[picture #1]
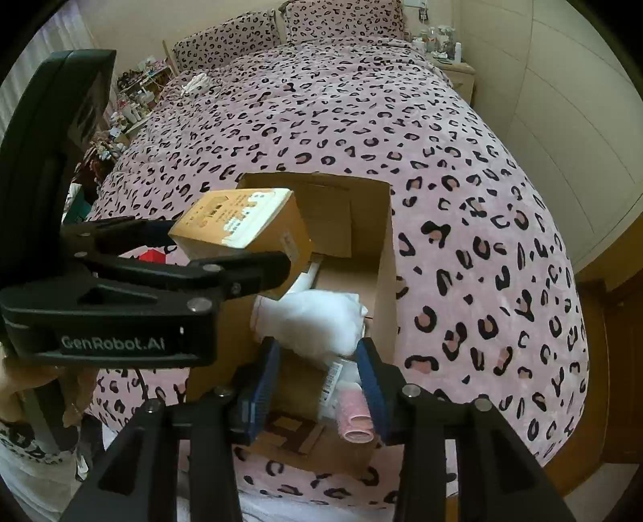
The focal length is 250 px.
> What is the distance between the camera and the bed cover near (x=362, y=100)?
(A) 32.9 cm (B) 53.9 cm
(B)
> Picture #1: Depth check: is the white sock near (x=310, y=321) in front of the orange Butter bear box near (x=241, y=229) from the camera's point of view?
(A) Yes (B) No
(B)
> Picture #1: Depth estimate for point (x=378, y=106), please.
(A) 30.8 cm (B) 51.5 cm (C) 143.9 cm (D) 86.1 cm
(B)
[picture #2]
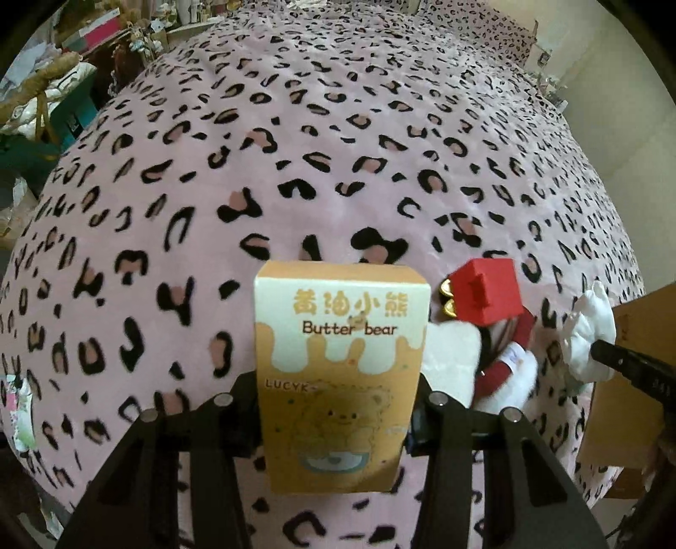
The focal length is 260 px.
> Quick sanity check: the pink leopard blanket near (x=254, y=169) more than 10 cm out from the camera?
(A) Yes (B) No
(A)
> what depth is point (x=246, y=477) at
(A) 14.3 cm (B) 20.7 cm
(A)
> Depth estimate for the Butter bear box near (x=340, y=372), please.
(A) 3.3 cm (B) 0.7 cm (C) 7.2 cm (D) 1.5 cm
(C)
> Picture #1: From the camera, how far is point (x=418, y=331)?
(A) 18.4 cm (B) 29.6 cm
(B)
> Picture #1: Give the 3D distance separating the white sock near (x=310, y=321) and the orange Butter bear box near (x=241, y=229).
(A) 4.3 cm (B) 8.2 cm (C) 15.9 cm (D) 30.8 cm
(C)
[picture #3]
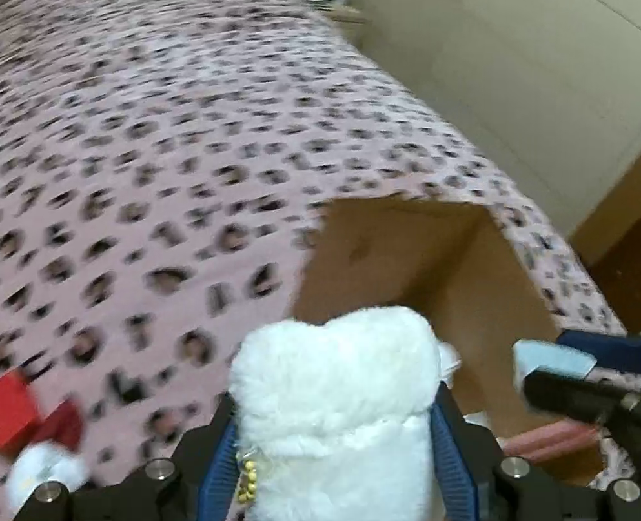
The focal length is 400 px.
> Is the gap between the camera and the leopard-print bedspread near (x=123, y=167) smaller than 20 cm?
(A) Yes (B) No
(B)
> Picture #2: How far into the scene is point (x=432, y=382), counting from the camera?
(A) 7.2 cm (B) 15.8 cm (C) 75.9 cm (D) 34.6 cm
(B)
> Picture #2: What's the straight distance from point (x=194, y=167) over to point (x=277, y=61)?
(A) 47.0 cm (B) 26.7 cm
(B)
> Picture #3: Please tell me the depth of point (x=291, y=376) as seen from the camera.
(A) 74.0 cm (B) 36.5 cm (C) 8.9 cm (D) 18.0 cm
(C)
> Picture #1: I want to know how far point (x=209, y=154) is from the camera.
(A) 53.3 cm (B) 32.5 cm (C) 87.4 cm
(A)
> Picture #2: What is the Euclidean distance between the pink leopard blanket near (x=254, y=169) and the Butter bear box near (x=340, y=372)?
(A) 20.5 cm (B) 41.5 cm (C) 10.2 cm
(A)
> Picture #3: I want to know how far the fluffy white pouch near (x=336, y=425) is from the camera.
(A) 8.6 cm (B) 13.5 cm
(A)
